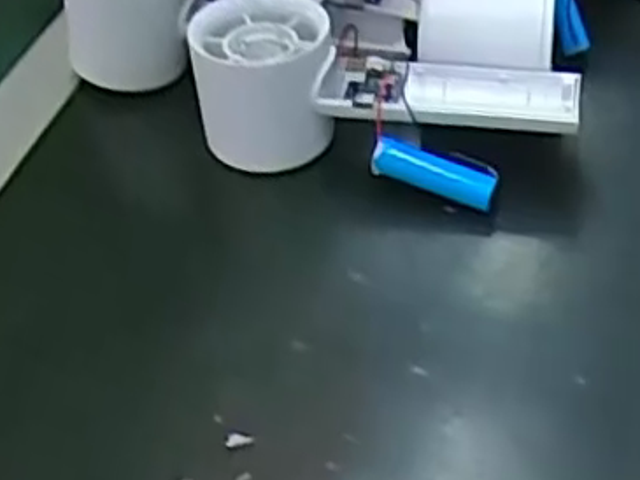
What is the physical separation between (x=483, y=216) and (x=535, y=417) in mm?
100

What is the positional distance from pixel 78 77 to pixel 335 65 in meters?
0.128

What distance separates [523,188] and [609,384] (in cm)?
9.8

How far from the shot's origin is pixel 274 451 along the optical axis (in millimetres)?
340

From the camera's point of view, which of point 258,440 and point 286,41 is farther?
point 286,41

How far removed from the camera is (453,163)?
41.4 cm

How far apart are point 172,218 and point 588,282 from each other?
175 mm

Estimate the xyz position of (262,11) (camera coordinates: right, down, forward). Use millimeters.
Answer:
(-24, -96, 444)

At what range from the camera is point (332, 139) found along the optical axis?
451 millimetres

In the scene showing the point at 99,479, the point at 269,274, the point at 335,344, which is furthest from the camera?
the point at 269,274

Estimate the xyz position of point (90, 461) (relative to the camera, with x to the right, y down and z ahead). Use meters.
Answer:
(-0.072, 0.070, 0.339)

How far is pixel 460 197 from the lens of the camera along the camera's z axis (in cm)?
41.8

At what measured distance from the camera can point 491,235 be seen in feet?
1.355

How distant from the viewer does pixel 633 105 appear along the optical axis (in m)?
0.468

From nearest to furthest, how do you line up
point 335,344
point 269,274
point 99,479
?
point 99,479 < point 335,344 < point 269,274

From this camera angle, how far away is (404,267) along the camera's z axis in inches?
15.83

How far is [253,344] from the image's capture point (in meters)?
0.375

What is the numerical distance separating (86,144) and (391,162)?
0.475 feet

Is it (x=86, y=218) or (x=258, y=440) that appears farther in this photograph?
(x=86, y=218)

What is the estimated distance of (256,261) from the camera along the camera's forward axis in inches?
16.53

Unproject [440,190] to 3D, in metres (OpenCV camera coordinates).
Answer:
(0.048, -0.020, 0.419)

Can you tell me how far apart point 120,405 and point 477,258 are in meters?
0.143

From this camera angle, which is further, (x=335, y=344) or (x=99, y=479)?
(x=335, y=344)
